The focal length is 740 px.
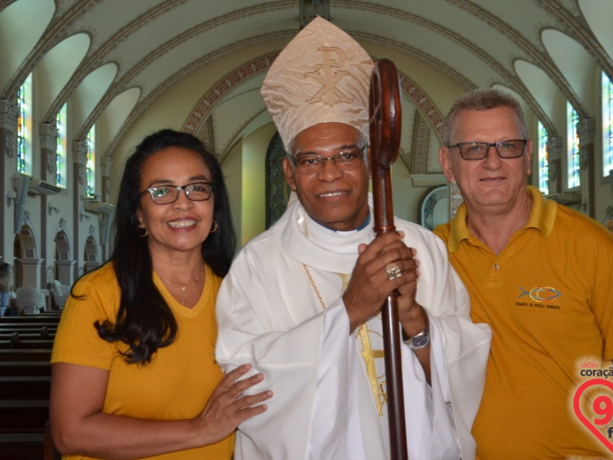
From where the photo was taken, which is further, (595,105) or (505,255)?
(595,105)

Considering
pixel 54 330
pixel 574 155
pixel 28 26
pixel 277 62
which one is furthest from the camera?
pixel 574 155

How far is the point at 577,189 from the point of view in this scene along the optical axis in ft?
50.8

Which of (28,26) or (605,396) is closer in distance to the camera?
(605,396)

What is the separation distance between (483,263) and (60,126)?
614 inches

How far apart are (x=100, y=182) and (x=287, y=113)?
16834 mm

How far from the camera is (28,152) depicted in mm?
14554

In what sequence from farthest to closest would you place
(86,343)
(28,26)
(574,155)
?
(574,155) → (28,26) → (86,343)

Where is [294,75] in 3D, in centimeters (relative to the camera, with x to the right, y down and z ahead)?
(-4, -47, 227)

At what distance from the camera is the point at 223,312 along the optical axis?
188 cm

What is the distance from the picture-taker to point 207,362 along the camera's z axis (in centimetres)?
196

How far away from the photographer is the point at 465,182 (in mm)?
2036

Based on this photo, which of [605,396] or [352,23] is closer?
[605,396]

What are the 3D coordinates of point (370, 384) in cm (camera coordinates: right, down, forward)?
(17, 41, 197)

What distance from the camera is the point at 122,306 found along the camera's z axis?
1.93 metres

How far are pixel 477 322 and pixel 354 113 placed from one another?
684 millimetres

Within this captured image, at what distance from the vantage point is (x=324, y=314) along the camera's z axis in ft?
5.77

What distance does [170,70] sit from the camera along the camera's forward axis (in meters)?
17.3

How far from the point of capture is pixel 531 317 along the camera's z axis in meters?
1.99

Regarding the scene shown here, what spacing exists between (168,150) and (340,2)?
583 inches

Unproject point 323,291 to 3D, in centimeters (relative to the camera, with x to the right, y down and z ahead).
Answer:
(5, 17, 205)

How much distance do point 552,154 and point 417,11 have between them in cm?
435

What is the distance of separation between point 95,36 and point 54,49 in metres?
1.07
